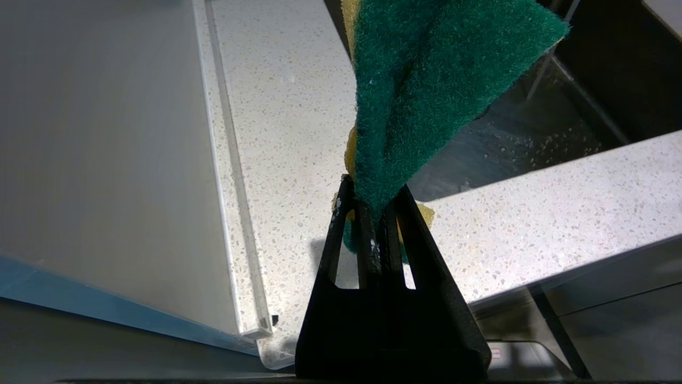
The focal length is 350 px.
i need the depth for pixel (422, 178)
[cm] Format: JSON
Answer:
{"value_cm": 61.7}
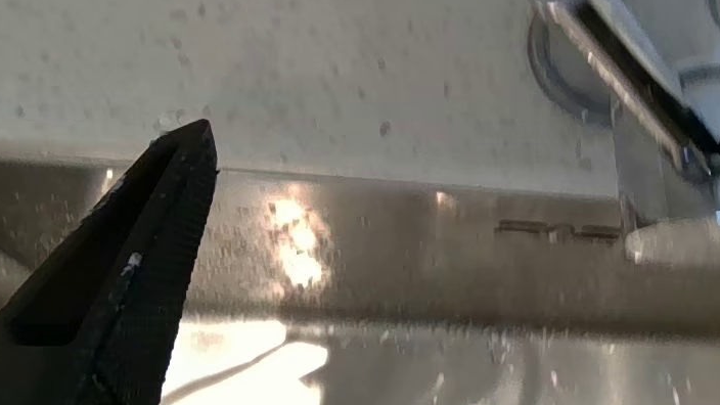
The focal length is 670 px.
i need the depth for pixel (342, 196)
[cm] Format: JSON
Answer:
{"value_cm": 24.5}
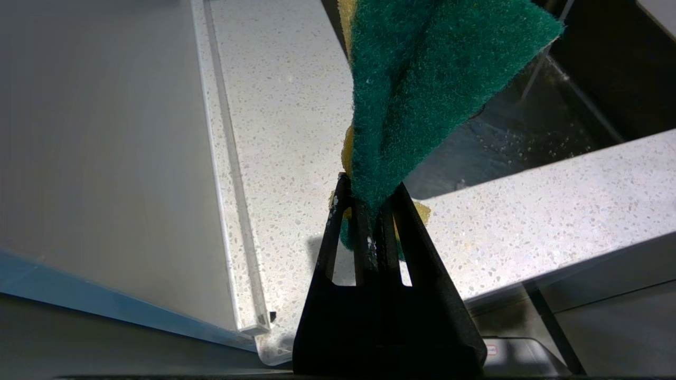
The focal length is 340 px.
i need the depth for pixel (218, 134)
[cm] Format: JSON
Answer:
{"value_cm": 34.2}
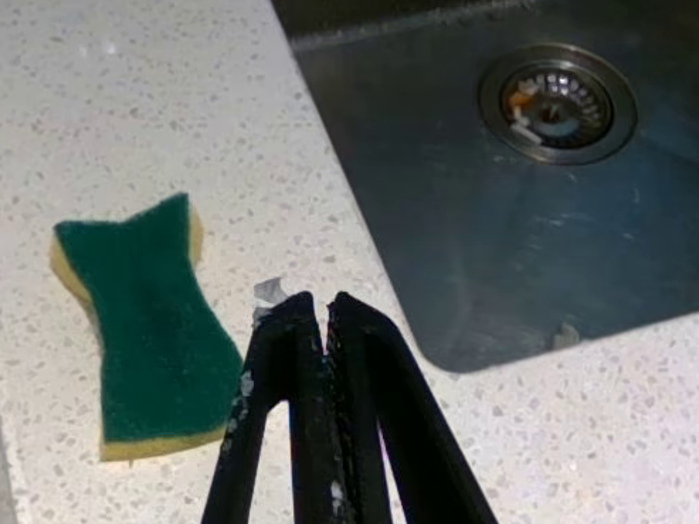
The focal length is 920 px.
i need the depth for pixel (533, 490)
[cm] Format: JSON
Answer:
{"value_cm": 32.9}
